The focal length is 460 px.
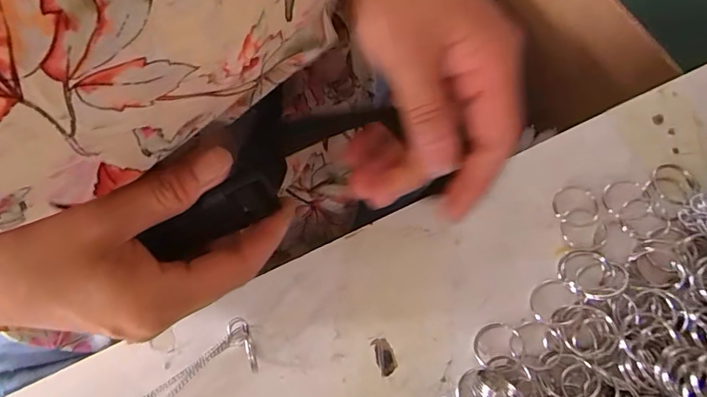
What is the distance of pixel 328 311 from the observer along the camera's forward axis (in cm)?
24.6

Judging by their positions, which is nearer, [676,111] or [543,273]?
[543,273]

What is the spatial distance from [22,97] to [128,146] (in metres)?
0.038

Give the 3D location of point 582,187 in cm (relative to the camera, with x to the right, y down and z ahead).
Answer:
(12.7, -0.6, 25.8)

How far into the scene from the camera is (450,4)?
0.185 m

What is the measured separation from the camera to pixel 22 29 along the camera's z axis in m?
0.116

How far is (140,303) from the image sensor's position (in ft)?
0.571

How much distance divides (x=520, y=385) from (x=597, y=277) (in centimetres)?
7.0

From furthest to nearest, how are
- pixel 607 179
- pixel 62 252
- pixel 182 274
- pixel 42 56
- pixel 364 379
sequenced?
1. pixel 607 179
2. pixel 364 379
3. pixel 182 274
4. pixel 62 252
5. pixel 42 56

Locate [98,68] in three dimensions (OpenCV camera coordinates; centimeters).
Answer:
(-7.2, -3.7, 13.1)

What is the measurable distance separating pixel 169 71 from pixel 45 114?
0.036m

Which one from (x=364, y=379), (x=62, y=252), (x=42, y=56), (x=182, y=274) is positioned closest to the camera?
(x=42, y=56)

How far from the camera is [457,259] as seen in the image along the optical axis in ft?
0.818

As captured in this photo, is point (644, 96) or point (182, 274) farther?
point (644, 96)

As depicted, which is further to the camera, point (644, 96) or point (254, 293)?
point (644, 96)

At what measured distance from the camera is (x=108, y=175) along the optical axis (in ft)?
0.534

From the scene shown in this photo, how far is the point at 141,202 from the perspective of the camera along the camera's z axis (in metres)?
0.180

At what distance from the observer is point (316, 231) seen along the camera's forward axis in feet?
0.988

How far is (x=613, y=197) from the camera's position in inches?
10.00

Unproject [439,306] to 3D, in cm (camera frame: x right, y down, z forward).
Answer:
(4.6, 5.7, 24.5)

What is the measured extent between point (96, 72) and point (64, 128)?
2.0 cm

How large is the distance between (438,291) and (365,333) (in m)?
0.045

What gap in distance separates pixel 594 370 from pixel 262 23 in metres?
0.211
